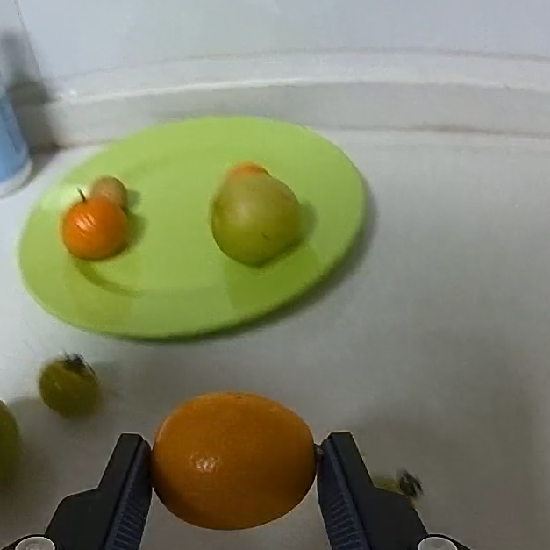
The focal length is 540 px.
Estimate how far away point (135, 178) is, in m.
0.39
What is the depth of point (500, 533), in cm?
18.3
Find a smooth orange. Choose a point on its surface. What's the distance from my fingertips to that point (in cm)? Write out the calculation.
Where the fingertips would meet: at (237, 450), depth ≈ 12.9 cm
Smooth orange: at (233, 459), depth ≈ 10.8 cm
Forward = object depth − fingertip depth = 10.8 − 12.9 = -2.1 cm
Right of the fingertips ≈ -0.1 cm
Down from the fingertips ≈ -0.4 cm
Distance = √(forward² + right² + down²) = √((-2.1)² + (-0.1)² + (-0.4)²) = 2.1 cm
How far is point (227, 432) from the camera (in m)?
0.11
